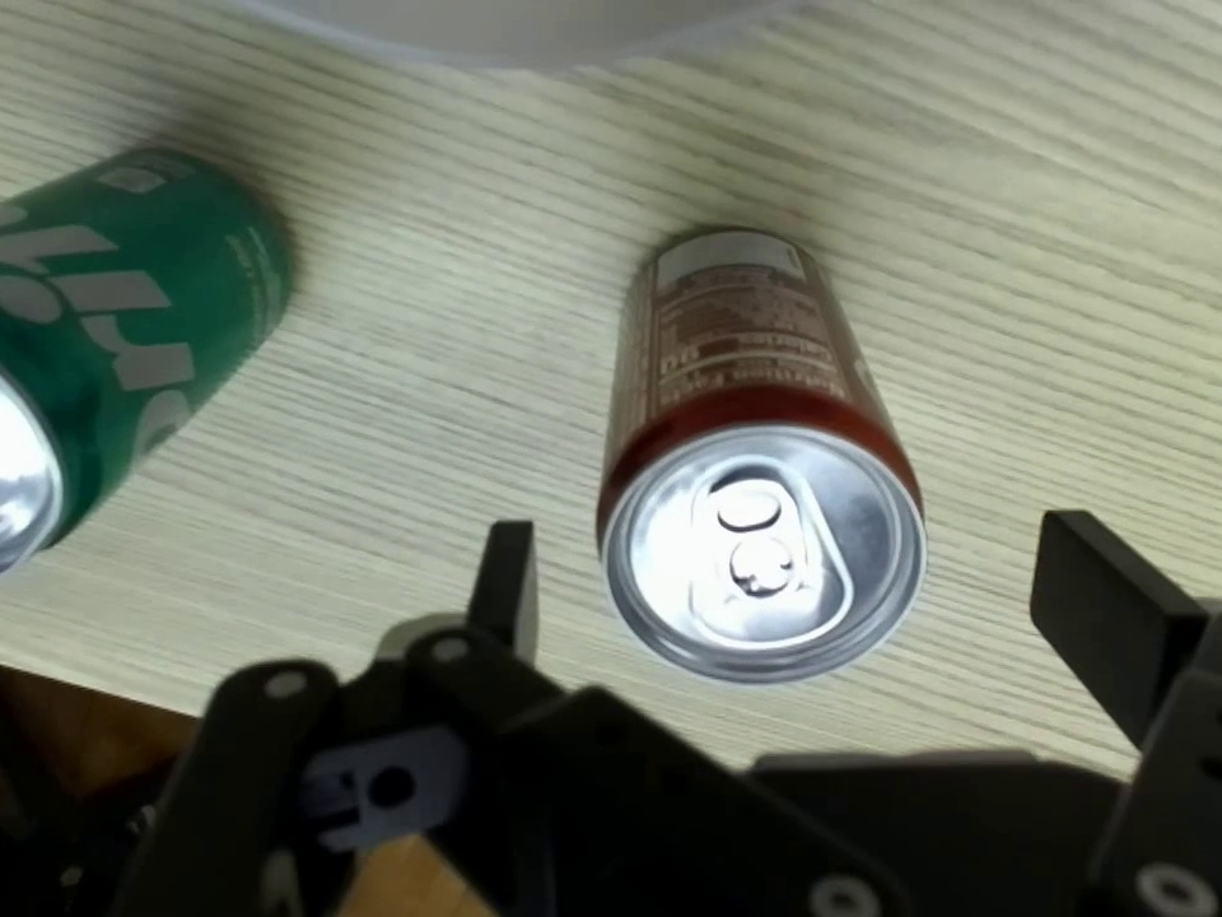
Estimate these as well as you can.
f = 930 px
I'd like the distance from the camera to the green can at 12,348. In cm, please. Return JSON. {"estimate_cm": 14.7}
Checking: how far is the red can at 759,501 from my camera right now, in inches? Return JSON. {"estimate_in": 5.9}
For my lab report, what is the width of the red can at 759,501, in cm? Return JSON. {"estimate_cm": 4.8}
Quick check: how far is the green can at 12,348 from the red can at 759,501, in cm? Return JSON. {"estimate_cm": 12.1}
